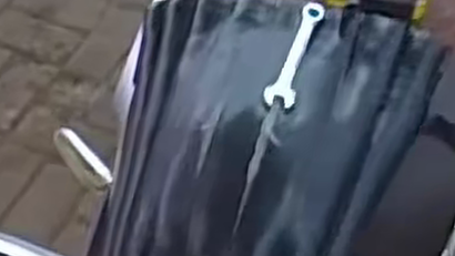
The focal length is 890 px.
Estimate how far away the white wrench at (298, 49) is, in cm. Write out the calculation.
Opposite edges: (317, 1), (282, 108)
Actual size across the view: about 9.3 cm
Size in pixels = sqrt((317 - 282)^2 + (108 - 1)^2) = 113 px
Depth = focal length * actual size / size in pixels = 890 * 9.3 / 113 = 73.2 cm
